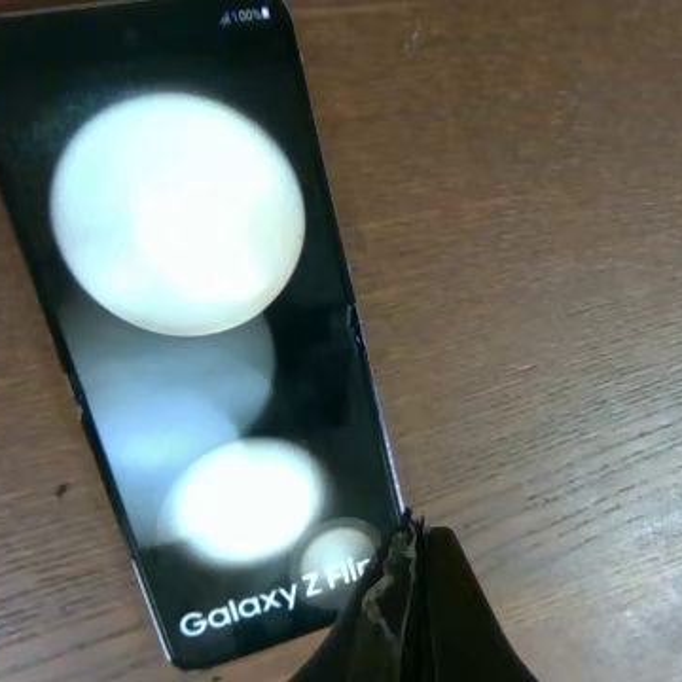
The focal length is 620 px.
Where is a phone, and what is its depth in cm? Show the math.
Position in the image: (141, 105)
Opposite edges: (58, 355), (344, 262)
Size in pixels = √((344 − 58)² + (355 − 262)²) = 301 px
Physical size ≈ 7.2 cm
Distance = focal length × physical size ÷ size in pixels = 620 × 7.2 ÷ 301 = 14.8 cm
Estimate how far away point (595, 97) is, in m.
0.178
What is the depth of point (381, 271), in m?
0.169
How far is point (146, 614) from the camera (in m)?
0.167
